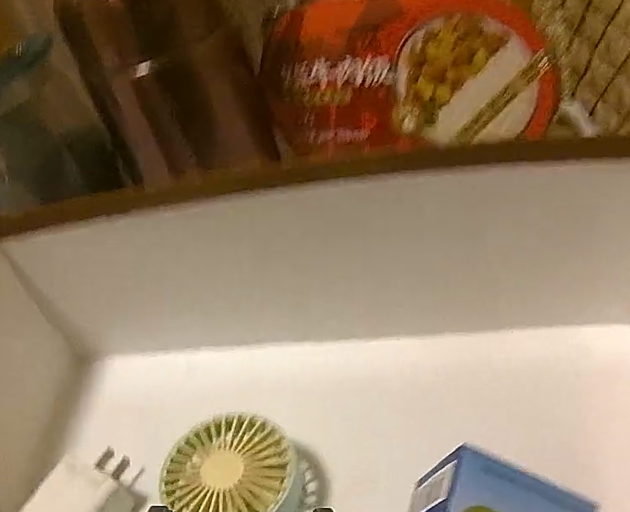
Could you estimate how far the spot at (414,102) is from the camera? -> 429 millimetres
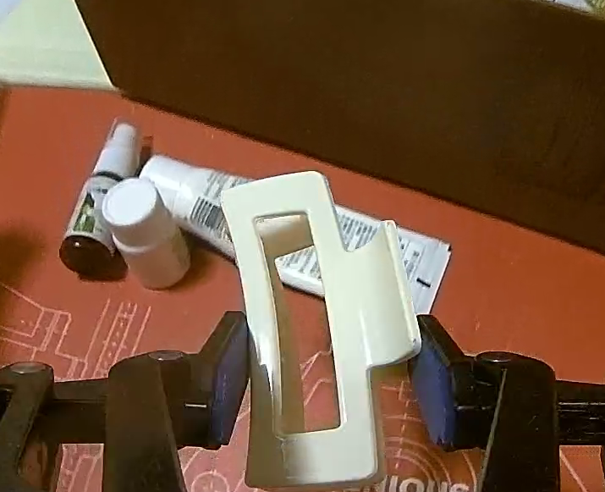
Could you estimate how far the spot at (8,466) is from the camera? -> 65 millimetres
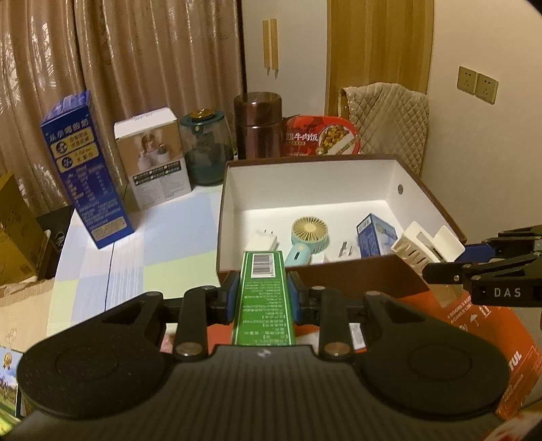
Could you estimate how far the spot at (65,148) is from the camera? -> 304 millimetres
